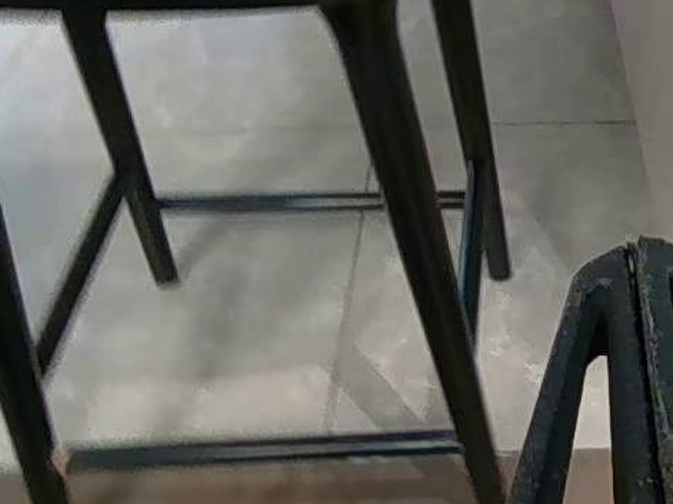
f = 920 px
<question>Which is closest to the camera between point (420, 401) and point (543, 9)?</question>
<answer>point (420, 401)</answer>
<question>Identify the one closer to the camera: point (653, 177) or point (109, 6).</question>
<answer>point (109, 6)</answer>
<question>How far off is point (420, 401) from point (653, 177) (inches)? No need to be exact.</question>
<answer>approx. 15 in</answer>
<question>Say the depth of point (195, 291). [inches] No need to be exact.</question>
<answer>approx. 47 in</answer>
